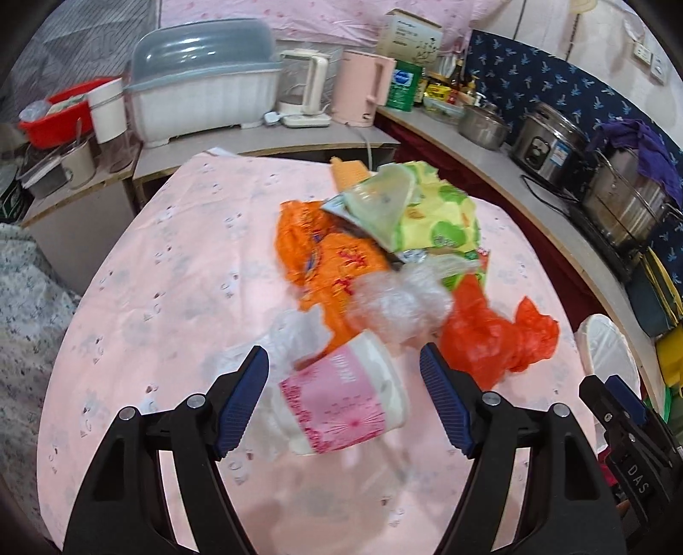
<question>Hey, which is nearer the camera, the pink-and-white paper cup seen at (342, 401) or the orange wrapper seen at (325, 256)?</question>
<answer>The pink-and-white paper cup.</answer>
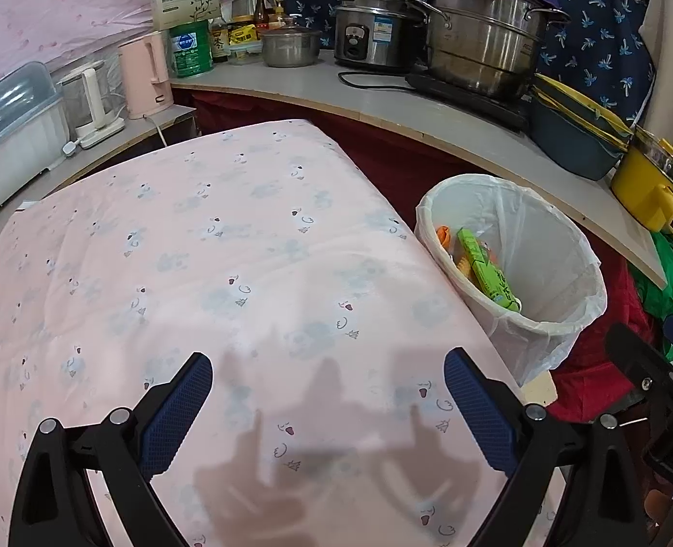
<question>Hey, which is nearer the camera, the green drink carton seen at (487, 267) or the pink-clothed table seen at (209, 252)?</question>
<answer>The pink-clothed table.</answer>
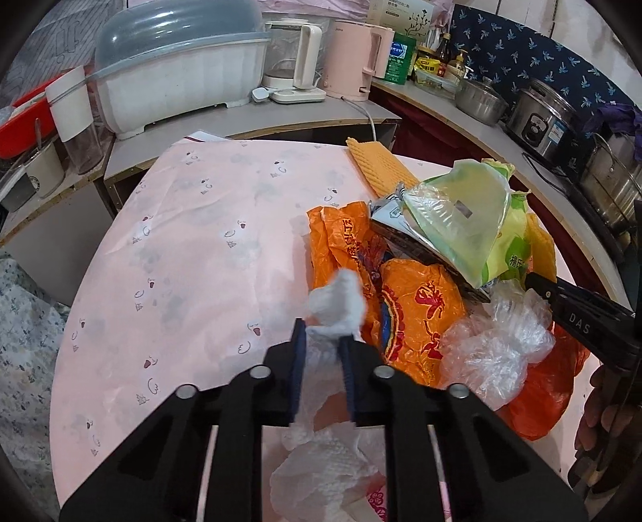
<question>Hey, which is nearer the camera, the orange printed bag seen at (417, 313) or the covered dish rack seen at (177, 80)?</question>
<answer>The orange printed bag.</answer>
